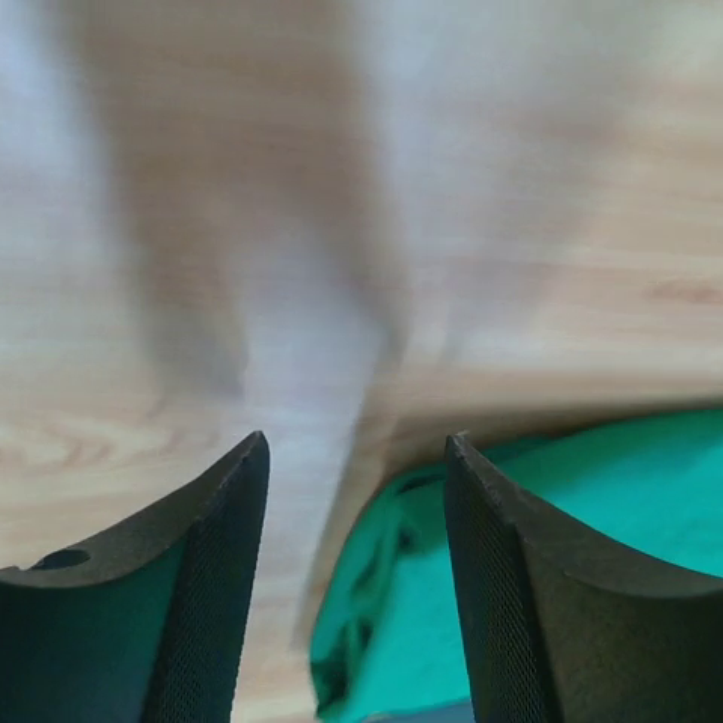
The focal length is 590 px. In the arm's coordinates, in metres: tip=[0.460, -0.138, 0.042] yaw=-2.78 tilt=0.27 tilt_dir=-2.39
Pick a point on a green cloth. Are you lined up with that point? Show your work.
Green cloth: at (716, 490)
Where the gripper would land: (335, 381)
Error right in the picture ≈ 0.143 m
Error up in the picture ≈ -0.072 m
Picture right, in the arm's axes = (cos(yaw), sin(yaw)) = (cos(-2.78), sin(-2.78)) = (-0.935, -0.354)
Picture up, in the arm's axes = (-sin(yaw), cos(yaw)) = (0.354, -0.935)
Move = error right * picture right + error up * picture up = 0.143 * (-0.935, -0.354) + (-0.072) * (0.354, -0.935) = (-0.159, 0.017) m
New position = tip + move = (0.460, -0.138) + (-0.159, 0.017) = (0.301, -0.121) m
Length of the move = sqrt((-0.159)^2 + 0.017^2) = 0.160 m
Lined up (within 0.02 m)? 0.160 >= 0.02, so no
